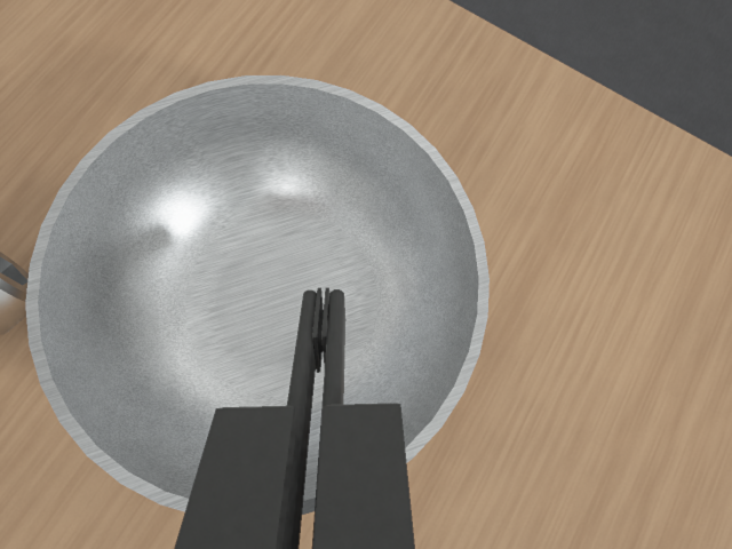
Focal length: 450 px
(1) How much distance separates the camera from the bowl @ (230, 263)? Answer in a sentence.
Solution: The camera's distance to the bowl @ (230, 263) comes out to 6.5 in.
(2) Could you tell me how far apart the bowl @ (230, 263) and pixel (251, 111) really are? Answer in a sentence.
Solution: The distance separating the bowl @ (230, 263) and pixel (251, 111) is roughly 2.1 in.
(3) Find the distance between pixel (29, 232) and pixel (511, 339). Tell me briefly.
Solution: Straight-line distance, pixel (29, 232) to pixel (511, 339): 7.2 in.
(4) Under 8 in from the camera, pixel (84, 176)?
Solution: yep
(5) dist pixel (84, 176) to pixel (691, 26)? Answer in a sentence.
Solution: The distance from pixel (84, 176) to pixel (691, 26) is 68.4 in.
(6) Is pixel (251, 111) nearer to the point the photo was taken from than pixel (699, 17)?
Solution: yep
